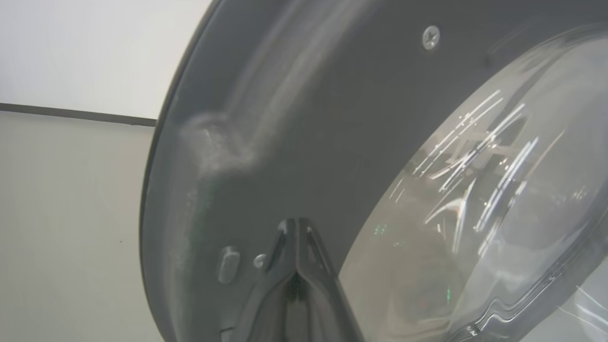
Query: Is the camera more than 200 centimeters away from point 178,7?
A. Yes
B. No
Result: B
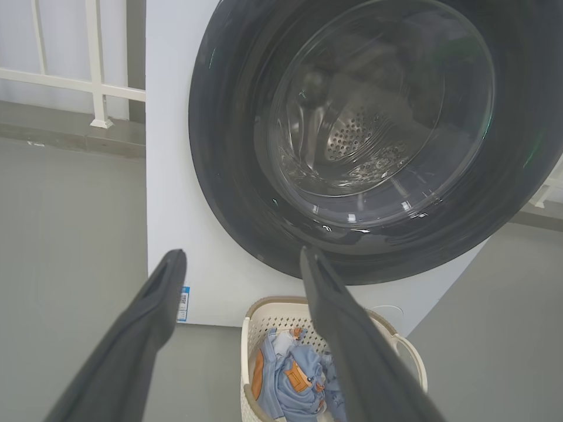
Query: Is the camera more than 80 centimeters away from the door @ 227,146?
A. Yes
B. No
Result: B
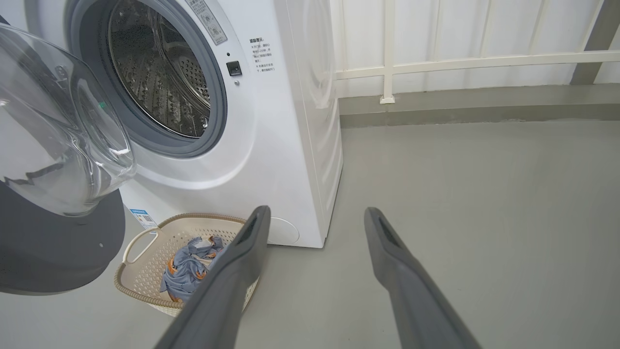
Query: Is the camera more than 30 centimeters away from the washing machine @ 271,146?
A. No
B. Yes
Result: B
